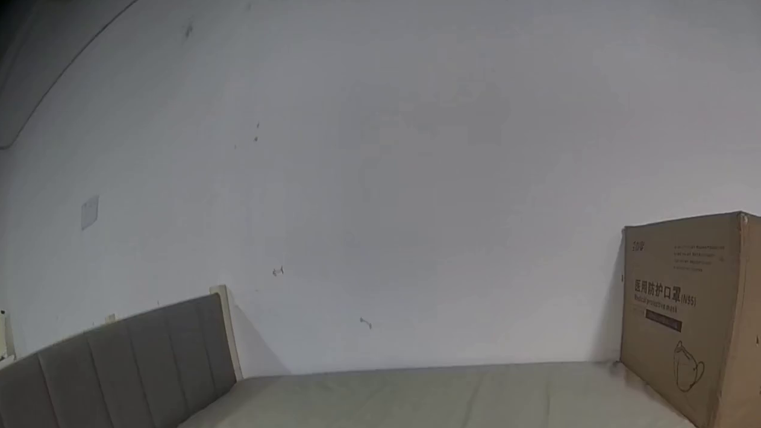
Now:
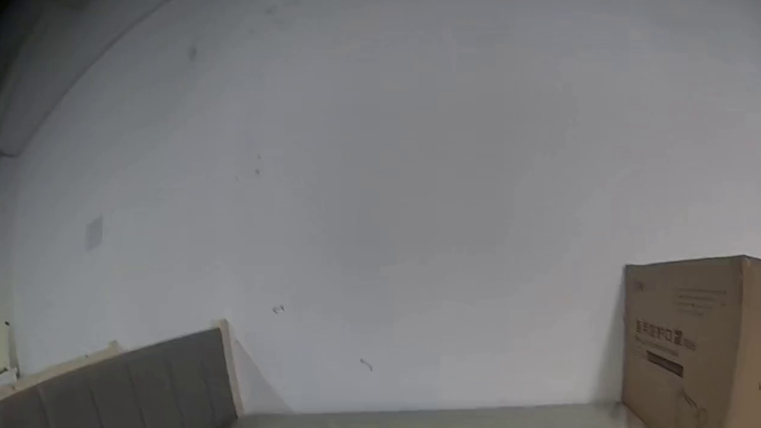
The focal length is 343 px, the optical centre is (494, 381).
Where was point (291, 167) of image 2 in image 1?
[290, 131]
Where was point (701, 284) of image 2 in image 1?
[699, 240]
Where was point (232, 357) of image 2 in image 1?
[231, 322]
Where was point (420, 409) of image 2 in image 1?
[420, 367]
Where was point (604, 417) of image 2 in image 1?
[603, 373]
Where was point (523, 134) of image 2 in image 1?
[523, 96]
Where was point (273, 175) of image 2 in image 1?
[272, 139]
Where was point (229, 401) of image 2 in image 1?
[229, 365]
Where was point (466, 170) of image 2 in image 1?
[466, 131]
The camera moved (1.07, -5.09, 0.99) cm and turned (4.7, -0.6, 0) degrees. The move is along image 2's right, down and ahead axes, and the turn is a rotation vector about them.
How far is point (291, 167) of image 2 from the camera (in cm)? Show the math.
In image 1: (290, 131)
Lens distortion: too large to triangulate
Estimated depth ≈ 95.1 cm
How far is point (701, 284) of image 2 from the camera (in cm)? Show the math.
In image 1: (699, 240)
Lens distortion: too large to triangulate
Estimated depth ≈ 68.7 cm
